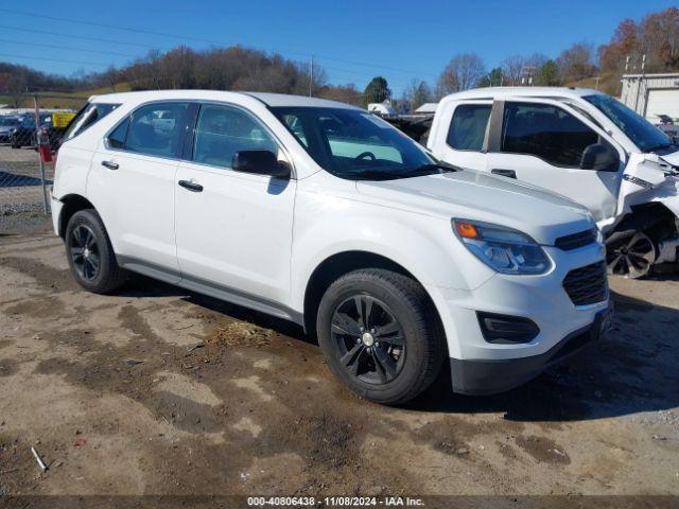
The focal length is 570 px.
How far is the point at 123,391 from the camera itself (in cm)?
352

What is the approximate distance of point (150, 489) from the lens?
2645 millimetres

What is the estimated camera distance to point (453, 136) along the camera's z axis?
686cm

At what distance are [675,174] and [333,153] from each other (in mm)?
3805

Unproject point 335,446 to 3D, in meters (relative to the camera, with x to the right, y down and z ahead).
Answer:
(-0.02, 1.01, 3.02)

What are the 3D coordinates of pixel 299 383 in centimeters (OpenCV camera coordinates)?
(-26, 84, 371)

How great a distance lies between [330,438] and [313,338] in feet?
4.66

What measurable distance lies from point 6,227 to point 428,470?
24.9 feet

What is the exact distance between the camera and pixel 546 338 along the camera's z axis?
9.91ft

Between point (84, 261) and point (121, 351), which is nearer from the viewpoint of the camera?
point (121, 351)

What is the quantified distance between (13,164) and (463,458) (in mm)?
19328

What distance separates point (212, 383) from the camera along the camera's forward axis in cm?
366

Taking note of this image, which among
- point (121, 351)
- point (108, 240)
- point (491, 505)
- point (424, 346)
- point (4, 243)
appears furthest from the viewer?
point (4, 243)

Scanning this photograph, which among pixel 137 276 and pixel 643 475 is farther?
pixel 137 276

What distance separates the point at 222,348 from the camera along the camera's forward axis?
4195mm

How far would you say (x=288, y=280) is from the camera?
3.68m

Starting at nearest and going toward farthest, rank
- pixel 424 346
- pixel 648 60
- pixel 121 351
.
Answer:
pixel 424 346 → pixel 121 351 → pixel 648 60

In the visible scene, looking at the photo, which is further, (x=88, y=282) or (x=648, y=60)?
(x=648, y=60)

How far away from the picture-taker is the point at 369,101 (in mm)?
56062

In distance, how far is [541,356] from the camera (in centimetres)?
303

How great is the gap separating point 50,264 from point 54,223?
3.61 ft

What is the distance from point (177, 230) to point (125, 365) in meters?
1.02

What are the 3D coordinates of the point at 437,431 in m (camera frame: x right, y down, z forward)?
(0.55, 0.99, 3.20)
